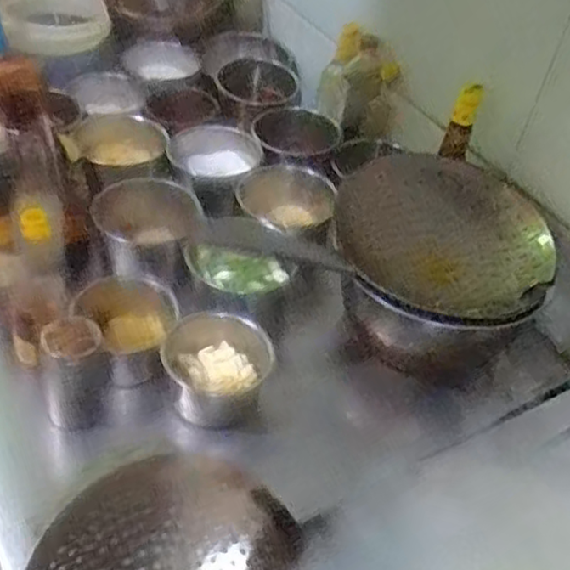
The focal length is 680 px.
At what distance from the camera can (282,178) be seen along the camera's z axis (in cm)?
109.9

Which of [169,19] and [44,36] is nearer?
[44,36]

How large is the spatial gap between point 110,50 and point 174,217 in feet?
1.841

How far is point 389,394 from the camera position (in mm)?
877

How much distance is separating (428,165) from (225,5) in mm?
731

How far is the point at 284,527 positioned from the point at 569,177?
0.612 metres

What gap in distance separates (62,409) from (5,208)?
0.990 ft

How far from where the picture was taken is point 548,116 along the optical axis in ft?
3.065

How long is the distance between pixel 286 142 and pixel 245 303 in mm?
353

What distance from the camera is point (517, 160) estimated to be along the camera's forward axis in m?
0.974

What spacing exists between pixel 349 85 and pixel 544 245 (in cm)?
48.5

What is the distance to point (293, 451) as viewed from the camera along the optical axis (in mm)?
821

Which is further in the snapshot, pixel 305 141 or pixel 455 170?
pixel 305 141

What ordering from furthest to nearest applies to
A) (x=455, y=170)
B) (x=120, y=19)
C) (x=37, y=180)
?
(x=120, y=19) → (x=455, y=170) → (x=37, y=180)

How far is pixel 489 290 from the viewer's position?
0.883 meters

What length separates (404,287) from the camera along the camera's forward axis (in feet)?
2.911

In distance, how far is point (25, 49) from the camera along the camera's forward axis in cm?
117.7

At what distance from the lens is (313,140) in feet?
3.783

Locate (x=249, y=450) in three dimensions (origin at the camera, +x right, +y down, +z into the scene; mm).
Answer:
(-43, 197, 813)

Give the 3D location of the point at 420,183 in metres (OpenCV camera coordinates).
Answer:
(0.197, -0.148, 0.993)

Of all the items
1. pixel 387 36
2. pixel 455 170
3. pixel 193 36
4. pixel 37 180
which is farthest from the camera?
pixel 193 36

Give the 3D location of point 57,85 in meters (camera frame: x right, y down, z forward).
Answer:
(-0.416, -0.365, 1.217)
